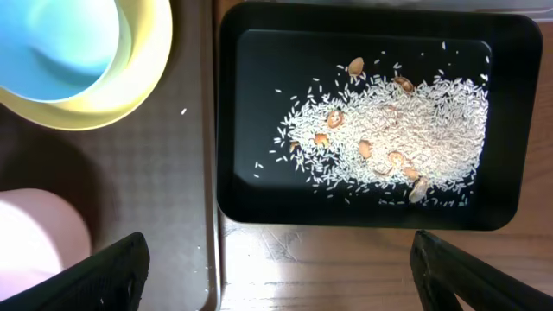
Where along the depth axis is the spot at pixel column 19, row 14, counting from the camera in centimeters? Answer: Roughly 25.0 cm.
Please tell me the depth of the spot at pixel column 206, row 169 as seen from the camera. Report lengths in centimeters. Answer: Roughly 28.2 cm.
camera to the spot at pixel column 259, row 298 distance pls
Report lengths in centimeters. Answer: Roughly 30.5 cm.
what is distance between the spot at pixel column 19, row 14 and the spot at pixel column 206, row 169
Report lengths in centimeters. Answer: Roughly 21.6 cm.
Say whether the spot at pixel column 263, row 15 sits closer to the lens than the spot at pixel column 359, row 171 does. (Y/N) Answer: Y.
